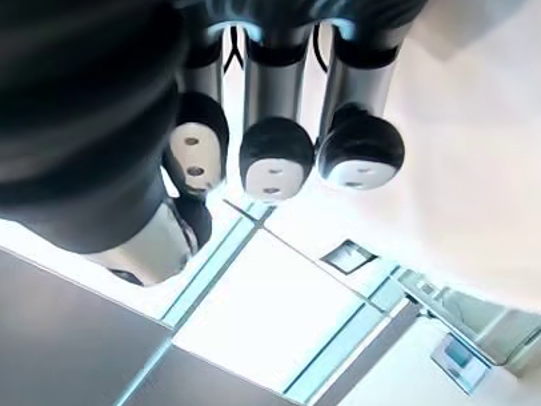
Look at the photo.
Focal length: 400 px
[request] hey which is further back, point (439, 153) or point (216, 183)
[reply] Point (439, 153).
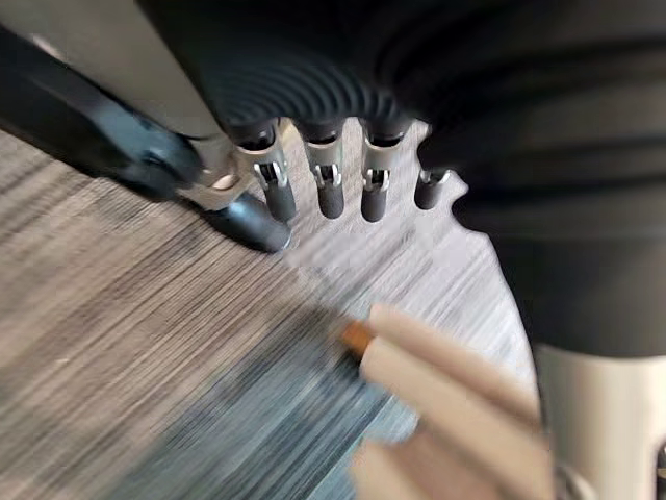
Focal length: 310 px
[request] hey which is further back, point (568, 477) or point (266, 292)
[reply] Point (266, 292).
